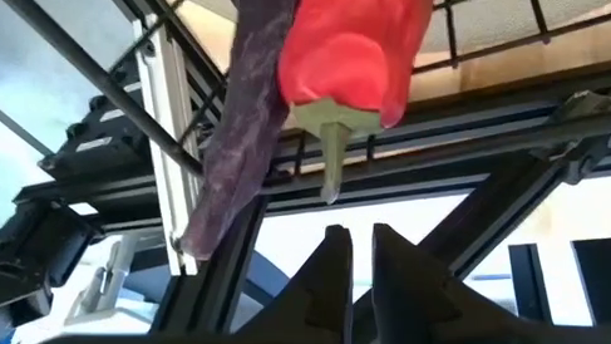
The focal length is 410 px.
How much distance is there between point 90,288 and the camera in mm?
1139

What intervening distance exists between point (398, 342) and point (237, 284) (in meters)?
0.17

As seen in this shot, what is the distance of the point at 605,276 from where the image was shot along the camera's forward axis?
56.8 cm

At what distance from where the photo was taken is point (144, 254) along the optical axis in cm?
120.6

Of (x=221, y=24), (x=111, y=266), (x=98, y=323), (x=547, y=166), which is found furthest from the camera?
(x=111, y=266)

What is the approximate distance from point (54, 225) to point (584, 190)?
1.494 feet

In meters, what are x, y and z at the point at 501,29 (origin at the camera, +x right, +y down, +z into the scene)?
(0.102, -0.074, 0.205)

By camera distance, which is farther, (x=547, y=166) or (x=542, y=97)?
(x=542, y=97)

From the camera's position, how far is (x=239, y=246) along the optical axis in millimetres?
253

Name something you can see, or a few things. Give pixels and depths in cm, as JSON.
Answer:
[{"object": "long red pepper", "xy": [354, 34], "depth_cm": 10.5}]

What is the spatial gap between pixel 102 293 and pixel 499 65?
1175mm

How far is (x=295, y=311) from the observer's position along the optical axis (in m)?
0.06

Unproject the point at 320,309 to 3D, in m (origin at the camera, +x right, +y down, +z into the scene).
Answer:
(0.002, 0.021, 0.060)

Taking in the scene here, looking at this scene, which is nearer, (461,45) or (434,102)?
(461,45)

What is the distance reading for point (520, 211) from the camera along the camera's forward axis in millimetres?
185

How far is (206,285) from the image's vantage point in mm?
238

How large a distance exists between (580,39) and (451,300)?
20.2cm

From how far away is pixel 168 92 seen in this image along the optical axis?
0.24 m
